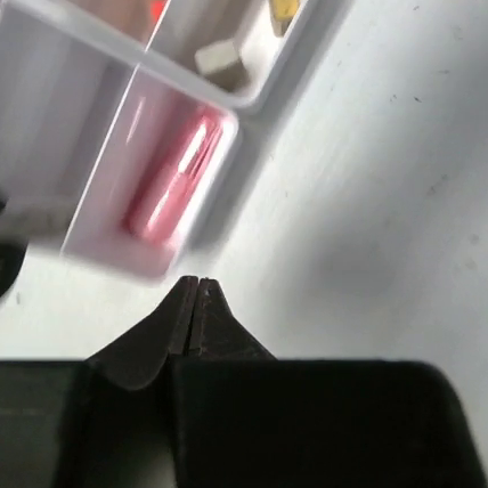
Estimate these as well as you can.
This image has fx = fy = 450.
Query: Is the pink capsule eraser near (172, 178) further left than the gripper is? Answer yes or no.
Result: Yes.
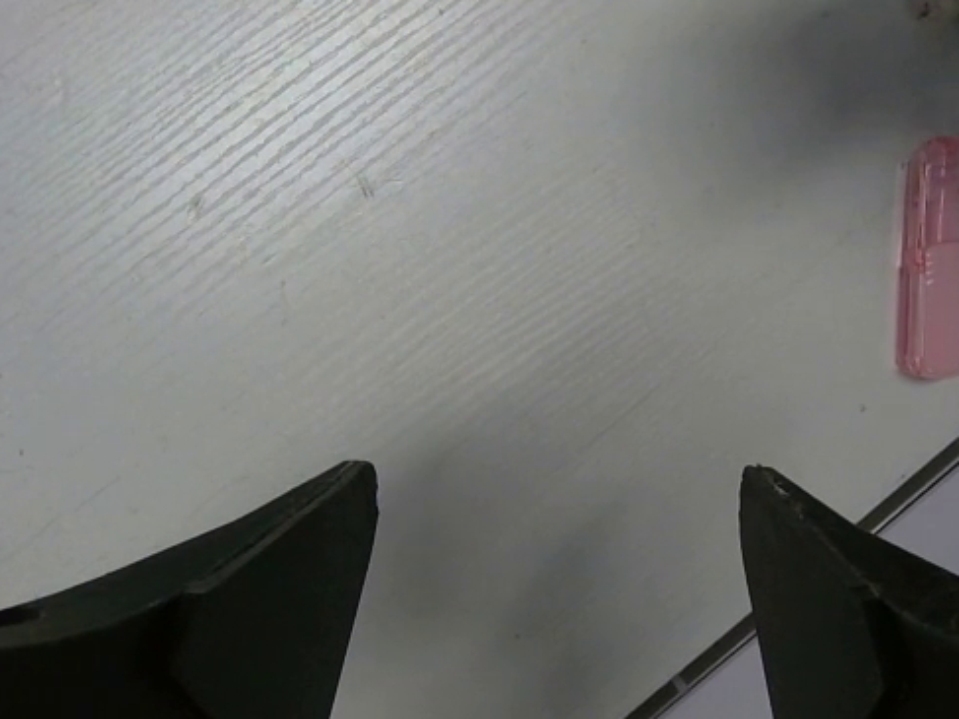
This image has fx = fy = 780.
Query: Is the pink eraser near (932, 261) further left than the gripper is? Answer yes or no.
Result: No.
